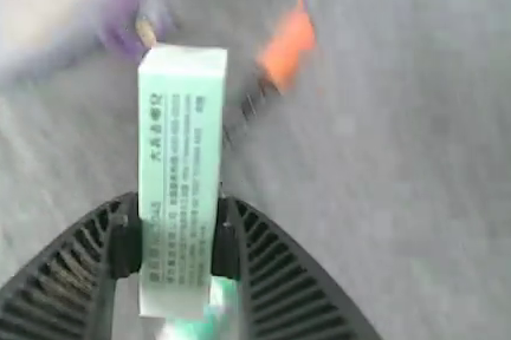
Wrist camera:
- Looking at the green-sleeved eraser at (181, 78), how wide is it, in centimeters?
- 1.7 cm wide.
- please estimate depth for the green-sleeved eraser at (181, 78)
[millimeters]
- 103 mm.
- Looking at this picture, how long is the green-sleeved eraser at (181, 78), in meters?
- close to 0.064 m
